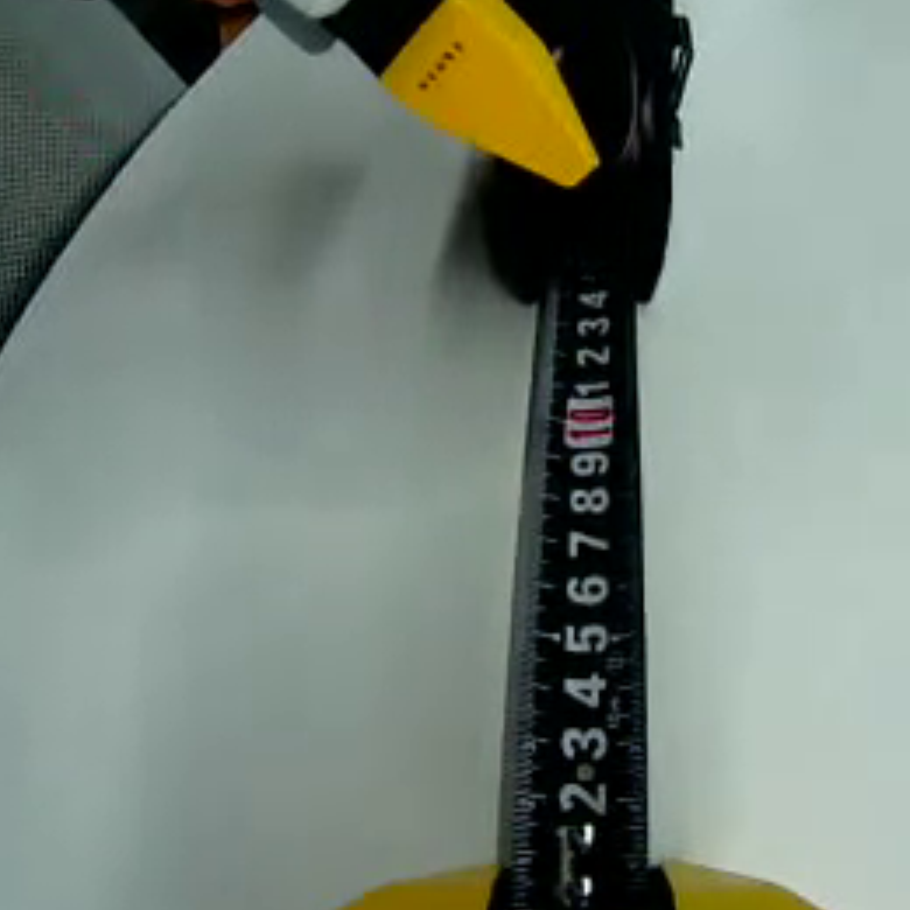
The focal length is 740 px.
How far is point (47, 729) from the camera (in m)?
0.148
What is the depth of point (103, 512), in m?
0.178
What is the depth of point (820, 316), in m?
0.191
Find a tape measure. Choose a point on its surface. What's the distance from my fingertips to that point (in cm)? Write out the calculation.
Where the fingertips would meet: at (583, 858), depth ≈ 12.5 cm
Tape measure: at (575, 799), depth ≈ 12.1 cm
Ahead = object depth - fingertip depth = 12.1 - 12.5 = -0.4 cm
Right of the fingertips ≈ -0.2 cm
Down from the fingertips ≈ -1.4 cm
Straight-line distance = √(ahead² + right² + down²) = √((-0.4)² + (-0.2)² + (-1.4)²) = 1.5 cm
